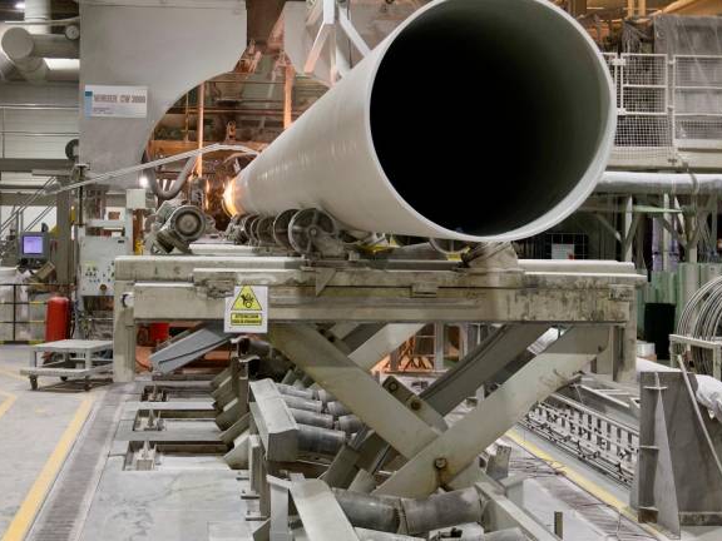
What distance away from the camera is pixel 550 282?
4.07m

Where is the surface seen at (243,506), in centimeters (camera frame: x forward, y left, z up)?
(634, 78, -158)

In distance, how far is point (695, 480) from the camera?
19.3 ft

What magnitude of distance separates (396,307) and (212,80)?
13374mm

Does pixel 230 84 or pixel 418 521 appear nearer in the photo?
pixel 418 521

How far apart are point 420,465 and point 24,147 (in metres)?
22.0

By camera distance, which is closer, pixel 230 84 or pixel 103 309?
pixel 103 309

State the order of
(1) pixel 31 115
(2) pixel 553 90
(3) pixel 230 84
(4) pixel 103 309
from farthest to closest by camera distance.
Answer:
(1) pixel 31 115 → (3) pixel 230 84 → (4) pixel 103 309 → (2) pixel 553 90

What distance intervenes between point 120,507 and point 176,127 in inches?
515

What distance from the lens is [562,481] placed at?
22.8 feet

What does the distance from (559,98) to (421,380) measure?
7737mm

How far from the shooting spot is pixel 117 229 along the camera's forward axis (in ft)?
38.9

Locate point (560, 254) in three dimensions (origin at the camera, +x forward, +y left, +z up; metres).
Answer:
(19.35, -4.05, 0.32)

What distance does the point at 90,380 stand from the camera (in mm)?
11495

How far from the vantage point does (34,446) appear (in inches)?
313

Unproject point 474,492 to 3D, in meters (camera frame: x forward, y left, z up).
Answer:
(4.23, -0.50, -0.99)

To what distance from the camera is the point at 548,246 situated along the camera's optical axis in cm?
2200

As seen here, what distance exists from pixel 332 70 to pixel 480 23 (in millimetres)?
7150

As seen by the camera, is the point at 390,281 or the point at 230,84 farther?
the point at 230,84

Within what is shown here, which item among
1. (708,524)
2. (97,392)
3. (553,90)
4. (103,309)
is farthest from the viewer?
(103,309)

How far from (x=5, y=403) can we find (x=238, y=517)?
4.76m

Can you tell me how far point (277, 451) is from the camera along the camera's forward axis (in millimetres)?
4752

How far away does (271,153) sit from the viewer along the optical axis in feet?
18.1
